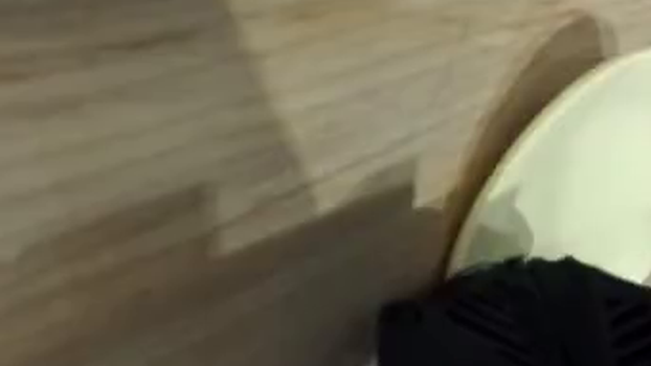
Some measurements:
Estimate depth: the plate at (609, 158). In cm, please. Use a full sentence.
The plate at (609, 158) is at a depth of 19.4 cm.
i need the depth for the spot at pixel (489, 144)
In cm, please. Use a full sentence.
Relative to the camera, the spot at pixel (489, 144) sits at a depth of 16.9 cm.
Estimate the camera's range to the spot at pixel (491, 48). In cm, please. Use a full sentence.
Measured from the camera, the spot at pixel (491, 48) is 16.2 cm away.
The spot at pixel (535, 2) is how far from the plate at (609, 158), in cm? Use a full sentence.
From the plate at (609, 158) to the spot at pixel (535, 2) it is 5.3 cm.
